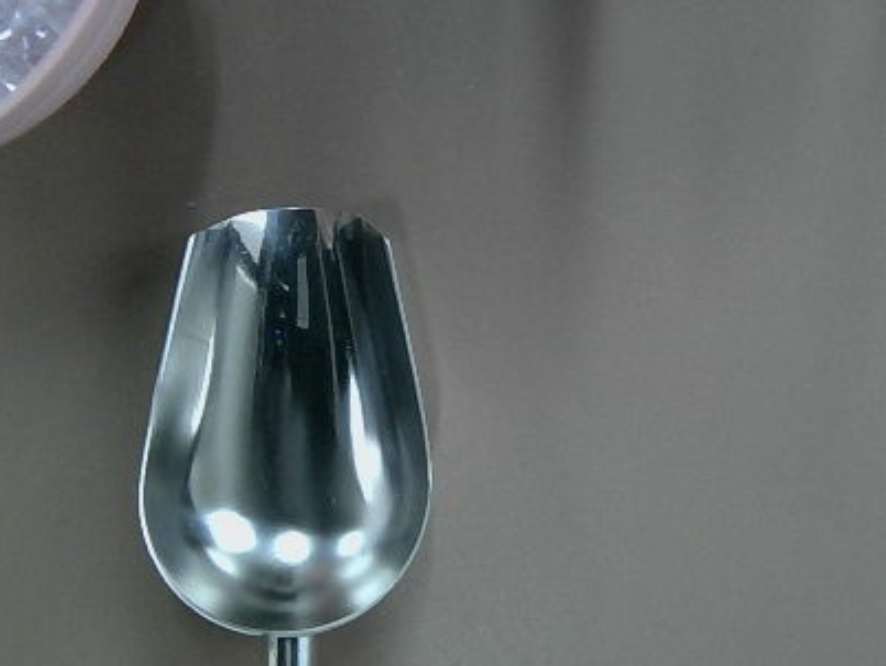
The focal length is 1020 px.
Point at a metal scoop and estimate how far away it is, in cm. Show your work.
Pixel: (287, 470)
Opposite edges: (147, 539), (395, 580)
Apparent size = √((395 - 147)² + (580 - 539)²) = 251 px
Real size ≈ 8.3 cm
Depth = focal length × real size / apparent size = 1020 × 8.3 / 251 = 33.7 cm
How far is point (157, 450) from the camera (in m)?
0.342
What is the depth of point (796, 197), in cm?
36.9
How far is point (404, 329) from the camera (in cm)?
35.8
